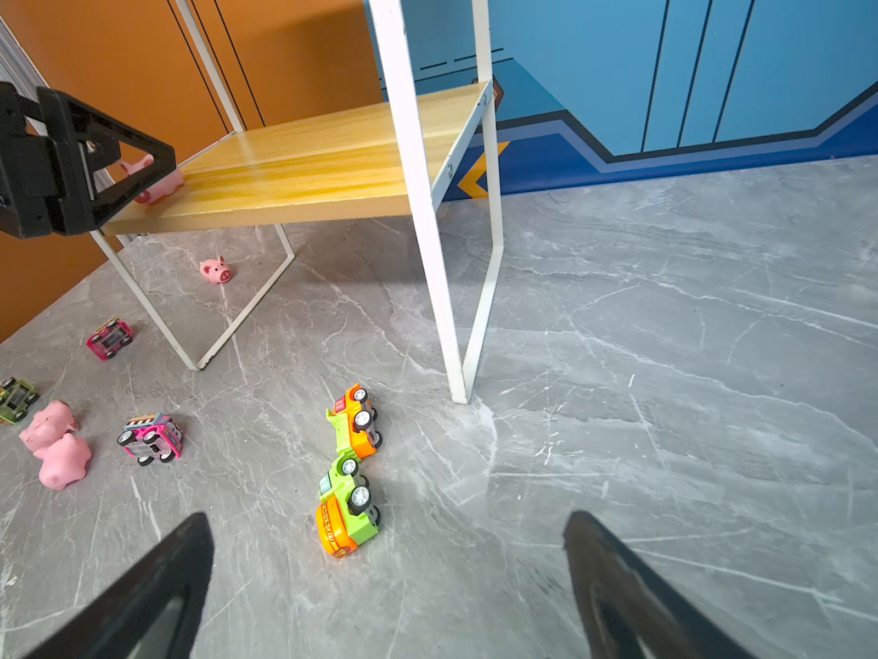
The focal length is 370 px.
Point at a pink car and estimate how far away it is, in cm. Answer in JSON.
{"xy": [150, 437], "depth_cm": 30.1}
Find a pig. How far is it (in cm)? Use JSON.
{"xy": [66, 456], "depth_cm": 32.1}
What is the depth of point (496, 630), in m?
0.19
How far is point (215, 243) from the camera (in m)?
0.64
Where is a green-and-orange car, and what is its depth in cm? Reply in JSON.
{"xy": [347, 515], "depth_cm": 22.1}
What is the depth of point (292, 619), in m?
0.21
